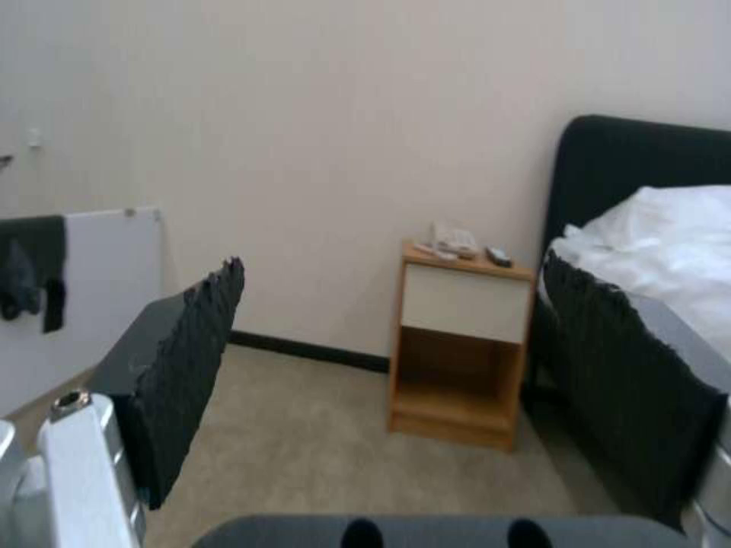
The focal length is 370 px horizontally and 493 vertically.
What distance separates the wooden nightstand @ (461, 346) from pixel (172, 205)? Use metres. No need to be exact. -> 1.24 metres
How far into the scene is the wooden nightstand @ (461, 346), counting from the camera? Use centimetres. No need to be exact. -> 139 centimetres
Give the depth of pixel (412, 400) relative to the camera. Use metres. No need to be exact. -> 1.25 metres
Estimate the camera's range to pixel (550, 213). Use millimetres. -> 1353 millimetres
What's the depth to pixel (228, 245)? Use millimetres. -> 1525 millimetres
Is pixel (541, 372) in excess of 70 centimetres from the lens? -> yes
